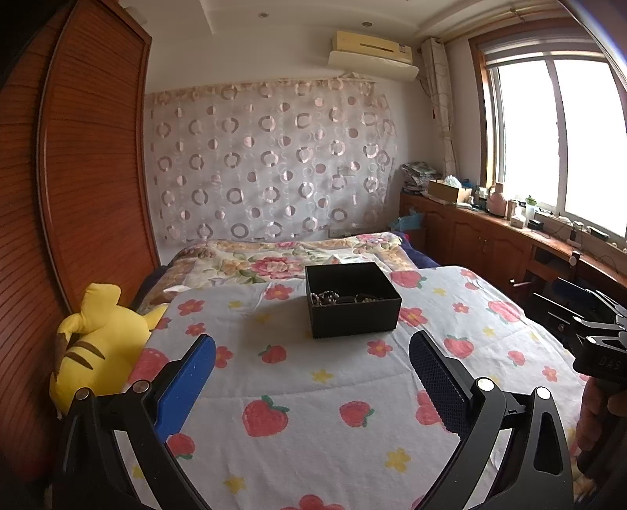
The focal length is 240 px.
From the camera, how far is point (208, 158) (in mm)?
1788

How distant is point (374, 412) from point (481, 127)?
2.259 meters

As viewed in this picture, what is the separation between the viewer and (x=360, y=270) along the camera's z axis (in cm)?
42.2

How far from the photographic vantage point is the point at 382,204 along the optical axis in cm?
223.8

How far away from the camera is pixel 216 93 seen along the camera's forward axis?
5.120 ft

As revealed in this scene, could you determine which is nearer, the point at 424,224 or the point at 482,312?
the point at 482,312

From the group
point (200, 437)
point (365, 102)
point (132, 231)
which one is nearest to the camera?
point (200, 437)

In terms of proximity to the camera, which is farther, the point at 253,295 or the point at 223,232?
the point at 223,232

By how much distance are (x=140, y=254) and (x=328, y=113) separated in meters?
1.837

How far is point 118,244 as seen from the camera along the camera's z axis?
783 millimetres

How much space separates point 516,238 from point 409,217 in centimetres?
97.2

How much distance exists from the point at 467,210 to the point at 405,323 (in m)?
1.521

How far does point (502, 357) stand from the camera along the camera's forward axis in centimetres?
25.1

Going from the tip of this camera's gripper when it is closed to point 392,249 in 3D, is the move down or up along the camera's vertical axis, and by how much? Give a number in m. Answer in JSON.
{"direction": "up", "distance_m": 0.133}

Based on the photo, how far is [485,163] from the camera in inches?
59.25

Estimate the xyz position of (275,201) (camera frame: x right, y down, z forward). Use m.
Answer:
(-0.336, -0.575, 2.067)

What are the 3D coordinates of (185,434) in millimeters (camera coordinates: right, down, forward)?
(-132, 173, 179)

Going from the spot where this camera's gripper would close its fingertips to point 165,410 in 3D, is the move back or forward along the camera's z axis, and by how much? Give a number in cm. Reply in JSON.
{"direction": "back", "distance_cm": 7.2}

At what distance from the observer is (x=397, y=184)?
86.64 inches

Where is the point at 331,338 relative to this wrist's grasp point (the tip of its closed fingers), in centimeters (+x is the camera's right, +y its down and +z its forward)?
(2.6, 6.6, 20.0)

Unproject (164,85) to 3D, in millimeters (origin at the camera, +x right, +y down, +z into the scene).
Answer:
(-1356, -1651, 1400)

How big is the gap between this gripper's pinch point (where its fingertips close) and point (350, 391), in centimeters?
16.0

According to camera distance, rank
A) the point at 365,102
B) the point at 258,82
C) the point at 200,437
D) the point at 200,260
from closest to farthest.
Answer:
the point at 200,437
the point at 200,260
the point at 258,82
the point at 365,102

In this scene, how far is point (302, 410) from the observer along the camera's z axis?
22.2 centimetres

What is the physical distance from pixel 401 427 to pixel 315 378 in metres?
0.116

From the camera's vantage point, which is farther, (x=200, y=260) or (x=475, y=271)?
(x=475, y=271)

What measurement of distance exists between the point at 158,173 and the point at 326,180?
1.546 meters
